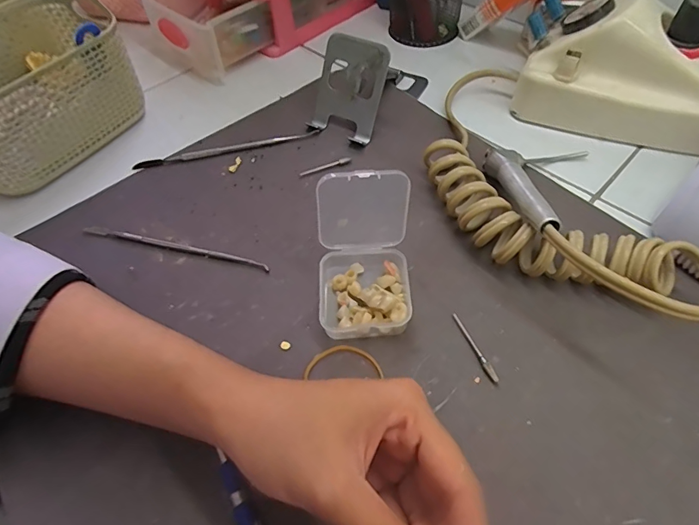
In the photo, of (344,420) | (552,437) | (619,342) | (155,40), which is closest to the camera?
(344,420)

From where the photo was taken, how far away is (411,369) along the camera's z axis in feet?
0.835

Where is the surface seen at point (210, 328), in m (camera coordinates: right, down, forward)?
(-0.088, 0.042, 0.280)

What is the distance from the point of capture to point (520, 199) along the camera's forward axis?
278 mm

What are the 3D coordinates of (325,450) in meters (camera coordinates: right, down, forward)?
(-0.009, 0.075, 0.174)

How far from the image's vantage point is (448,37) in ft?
1.524

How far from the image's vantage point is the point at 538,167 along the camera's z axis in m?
0.347

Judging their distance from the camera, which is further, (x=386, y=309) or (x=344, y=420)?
(x=386, y=309)

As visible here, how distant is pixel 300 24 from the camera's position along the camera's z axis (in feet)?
1.576

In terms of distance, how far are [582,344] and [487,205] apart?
0.103 meters

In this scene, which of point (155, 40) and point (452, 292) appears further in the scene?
point (155, 40)

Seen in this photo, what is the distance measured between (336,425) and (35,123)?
32.4 cm

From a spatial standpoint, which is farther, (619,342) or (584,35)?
(584,35)

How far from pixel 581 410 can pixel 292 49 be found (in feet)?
1.431

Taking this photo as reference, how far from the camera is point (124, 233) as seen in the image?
0.322m

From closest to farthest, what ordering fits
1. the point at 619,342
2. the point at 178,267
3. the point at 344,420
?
the point at 344,420, the point at 619,342, the point at 178,267

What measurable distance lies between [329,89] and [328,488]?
31.6cm

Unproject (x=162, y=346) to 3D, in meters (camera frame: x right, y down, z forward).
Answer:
(-0.090, 0.041, 0.214)

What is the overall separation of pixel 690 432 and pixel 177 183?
1.245ft

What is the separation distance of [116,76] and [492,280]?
0.346 metres

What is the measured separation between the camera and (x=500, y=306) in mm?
276

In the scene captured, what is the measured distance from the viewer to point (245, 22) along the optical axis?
430 millimetres

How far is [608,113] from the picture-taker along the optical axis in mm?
343
